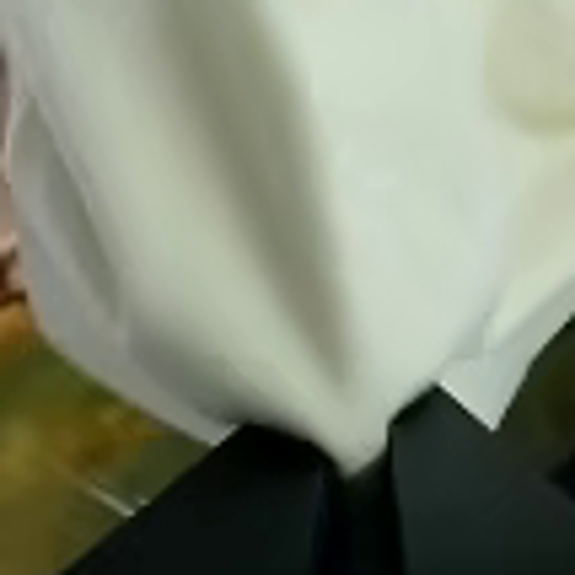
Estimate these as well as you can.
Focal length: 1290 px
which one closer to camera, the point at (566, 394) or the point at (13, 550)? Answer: The point at (13, 550).
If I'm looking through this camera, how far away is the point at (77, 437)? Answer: 350 millimetres.
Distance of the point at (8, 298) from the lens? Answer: 332 millimetres.
